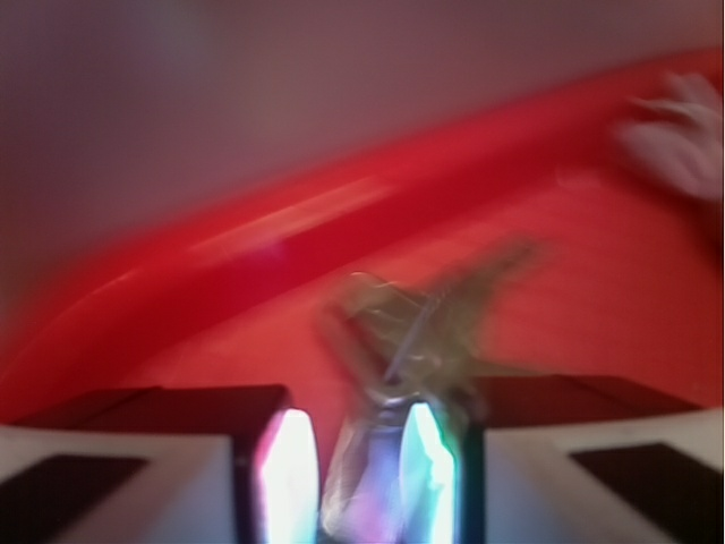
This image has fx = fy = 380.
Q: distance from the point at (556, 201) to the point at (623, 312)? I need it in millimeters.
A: Roughly 37 mm.
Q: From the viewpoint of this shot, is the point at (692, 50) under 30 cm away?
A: Yes.
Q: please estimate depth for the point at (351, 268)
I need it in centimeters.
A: Roughly 10.0 cm.
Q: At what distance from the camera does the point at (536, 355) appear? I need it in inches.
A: Roughly 3.5 in.
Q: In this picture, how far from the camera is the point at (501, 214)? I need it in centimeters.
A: Roughly 10.7 cm.
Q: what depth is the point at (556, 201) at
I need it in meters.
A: Roughly 0.109 m.
